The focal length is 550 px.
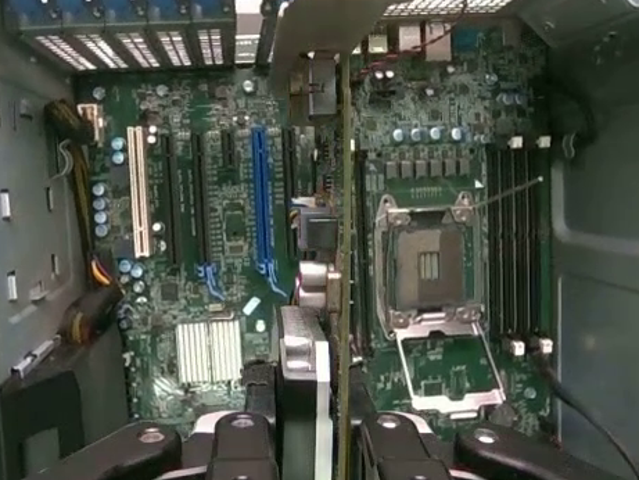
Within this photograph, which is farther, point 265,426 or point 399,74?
point 399,74

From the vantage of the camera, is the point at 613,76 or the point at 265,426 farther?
the point at 613,76

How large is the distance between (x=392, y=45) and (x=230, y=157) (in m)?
0.13

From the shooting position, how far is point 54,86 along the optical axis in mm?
311

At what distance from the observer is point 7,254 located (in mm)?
238

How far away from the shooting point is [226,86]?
0.36m

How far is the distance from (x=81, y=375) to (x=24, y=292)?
50 millimetres

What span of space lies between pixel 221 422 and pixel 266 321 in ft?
0.90

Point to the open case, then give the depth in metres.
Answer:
[620, 225], 0.342 metres

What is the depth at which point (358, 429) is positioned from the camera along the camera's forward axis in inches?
4.63

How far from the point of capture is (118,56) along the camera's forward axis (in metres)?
0.31

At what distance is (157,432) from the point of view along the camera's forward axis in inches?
3.98

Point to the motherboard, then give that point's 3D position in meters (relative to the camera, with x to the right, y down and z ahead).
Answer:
[225, 244], at (-0.065, 0.003, 0.373)

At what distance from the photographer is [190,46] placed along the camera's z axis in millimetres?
300

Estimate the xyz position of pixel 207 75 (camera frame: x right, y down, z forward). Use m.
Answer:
(-0.076, -0.111, 0.360)

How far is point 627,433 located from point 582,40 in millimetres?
234

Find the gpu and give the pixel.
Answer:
[343,280]

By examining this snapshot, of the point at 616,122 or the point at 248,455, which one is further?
the point at 616,122

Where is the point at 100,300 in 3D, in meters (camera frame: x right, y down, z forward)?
(-0.126, 0.035, 0.305)

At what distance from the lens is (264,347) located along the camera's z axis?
1.257ft
